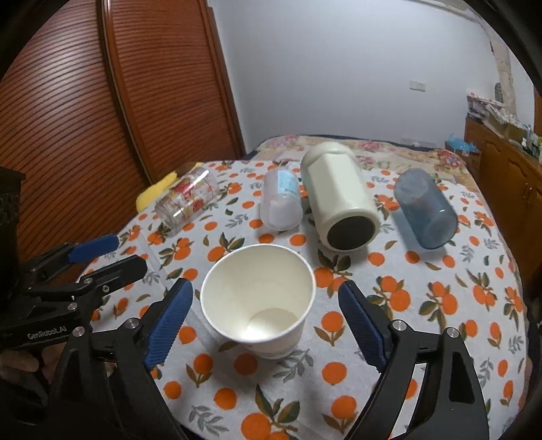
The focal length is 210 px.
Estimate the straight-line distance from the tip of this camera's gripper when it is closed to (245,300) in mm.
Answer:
43

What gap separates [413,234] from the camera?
22.7cm

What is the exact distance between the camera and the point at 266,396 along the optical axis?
0.415 feet

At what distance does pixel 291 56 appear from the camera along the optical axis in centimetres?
153.2

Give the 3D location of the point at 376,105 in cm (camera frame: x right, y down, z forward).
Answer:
(107.2, -114.7, 155.6)

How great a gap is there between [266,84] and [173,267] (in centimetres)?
220.5

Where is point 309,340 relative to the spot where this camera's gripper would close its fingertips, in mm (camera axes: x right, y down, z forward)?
(38, 66, 32)

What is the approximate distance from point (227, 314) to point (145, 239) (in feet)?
0.838

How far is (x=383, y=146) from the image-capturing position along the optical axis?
3.630 feet

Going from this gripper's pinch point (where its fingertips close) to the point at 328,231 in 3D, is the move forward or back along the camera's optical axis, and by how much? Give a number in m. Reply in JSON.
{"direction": "forward", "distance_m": 0.076}

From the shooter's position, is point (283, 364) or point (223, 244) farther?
point (223, 244)

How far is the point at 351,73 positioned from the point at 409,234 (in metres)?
1.979

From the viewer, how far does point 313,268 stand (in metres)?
0.223

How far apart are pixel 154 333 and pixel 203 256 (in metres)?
0.203

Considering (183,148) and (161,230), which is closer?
(161,230)

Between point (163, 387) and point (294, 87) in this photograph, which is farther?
point (294, 87)

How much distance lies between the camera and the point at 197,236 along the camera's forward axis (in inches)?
11.79

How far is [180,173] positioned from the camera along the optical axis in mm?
684

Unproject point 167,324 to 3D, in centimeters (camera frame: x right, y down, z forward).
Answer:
(-4.4, 4.4, 7.8)

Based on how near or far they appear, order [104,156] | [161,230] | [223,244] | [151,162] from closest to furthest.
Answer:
1. [223,244]
2. [161,230]
3. [104,156]
4. [151,162]

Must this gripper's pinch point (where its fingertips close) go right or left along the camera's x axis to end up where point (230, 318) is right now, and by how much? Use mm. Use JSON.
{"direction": "left", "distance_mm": 27}

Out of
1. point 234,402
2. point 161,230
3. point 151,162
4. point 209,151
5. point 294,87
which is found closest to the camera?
point 234,402

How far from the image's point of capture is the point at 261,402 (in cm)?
12.3

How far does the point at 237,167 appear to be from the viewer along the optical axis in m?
0.468

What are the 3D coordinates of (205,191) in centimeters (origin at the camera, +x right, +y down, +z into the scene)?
(-9.8, -5.4, 32.9)

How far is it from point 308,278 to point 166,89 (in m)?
1.056

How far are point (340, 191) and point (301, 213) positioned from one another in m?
0.066
